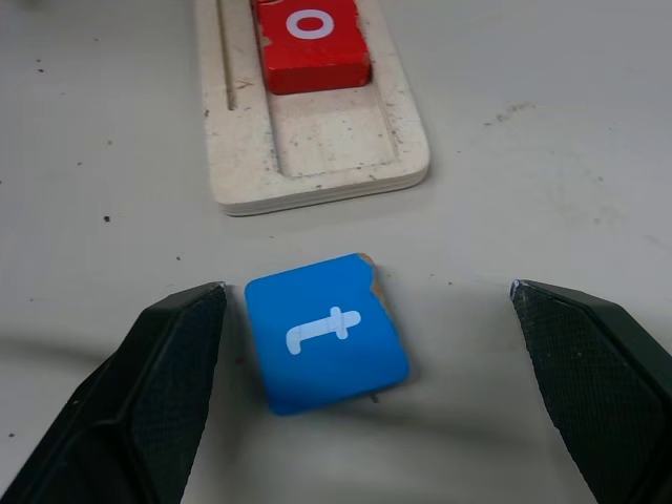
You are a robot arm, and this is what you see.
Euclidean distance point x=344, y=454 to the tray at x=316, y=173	69 millimeters
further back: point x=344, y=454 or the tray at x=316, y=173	the tray at x=316, y=173
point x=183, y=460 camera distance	70 millimeters
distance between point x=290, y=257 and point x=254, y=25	83 millimeters
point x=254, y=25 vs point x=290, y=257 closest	point x=290, y=257
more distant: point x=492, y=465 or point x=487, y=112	point x=487, y=112
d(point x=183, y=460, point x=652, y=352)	79 millimeters
